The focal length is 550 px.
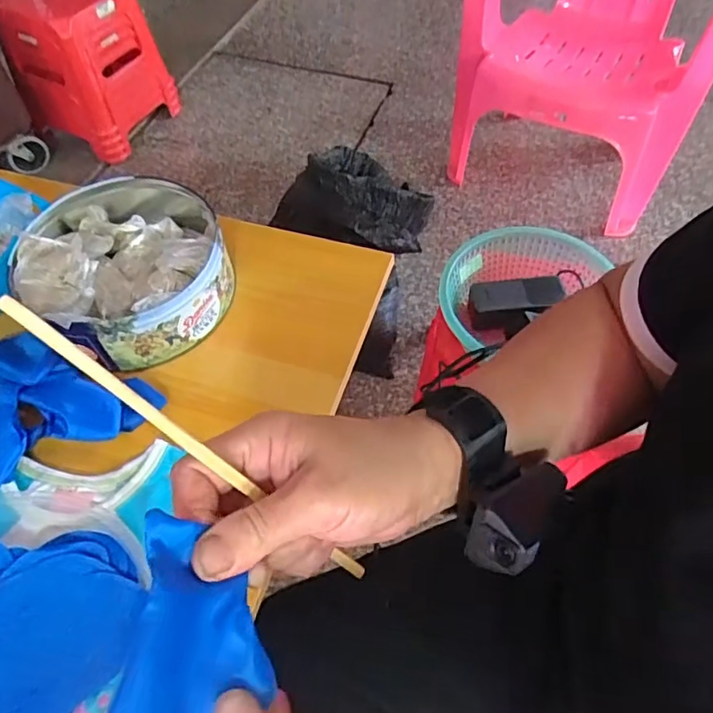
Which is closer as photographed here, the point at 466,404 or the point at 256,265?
the point at 466,404

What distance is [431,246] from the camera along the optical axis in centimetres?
120.5

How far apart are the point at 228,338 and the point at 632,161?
0.908m

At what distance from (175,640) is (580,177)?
1330mm

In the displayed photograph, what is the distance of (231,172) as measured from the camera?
133.0cm

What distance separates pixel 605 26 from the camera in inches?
44.30

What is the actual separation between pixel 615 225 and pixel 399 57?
82.9cm

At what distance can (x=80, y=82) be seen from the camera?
3.902 ft

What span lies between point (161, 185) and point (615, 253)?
0.966m

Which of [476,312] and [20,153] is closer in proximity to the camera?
[476,312]

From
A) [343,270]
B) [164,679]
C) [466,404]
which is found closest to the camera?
[164,679]

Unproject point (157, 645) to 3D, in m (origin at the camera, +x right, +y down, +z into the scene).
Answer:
(-0.073, 0.105, 0.210)

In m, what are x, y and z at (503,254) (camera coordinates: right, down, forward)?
(0.212, -0.149, 0.781)

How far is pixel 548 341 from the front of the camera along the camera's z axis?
0.347m

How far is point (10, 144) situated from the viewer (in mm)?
1238

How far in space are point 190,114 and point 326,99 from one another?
37.0 centimetres

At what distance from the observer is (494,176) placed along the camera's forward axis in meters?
1.297

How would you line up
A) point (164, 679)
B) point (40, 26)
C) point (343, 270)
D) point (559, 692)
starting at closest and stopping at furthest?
point (164, 679) < point (559, 692) < point (343, 270) < point (40, 26)

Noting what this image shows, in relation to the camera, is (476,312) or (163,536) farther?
(476,312)

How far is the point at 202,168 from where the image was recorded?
4.365ft

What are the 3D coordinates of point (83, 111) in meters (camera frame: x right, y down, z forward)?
(-0.622, -0.563, 1.226)

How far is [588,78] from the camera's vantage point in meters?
1.035

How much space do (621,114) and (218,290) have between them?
0.879m
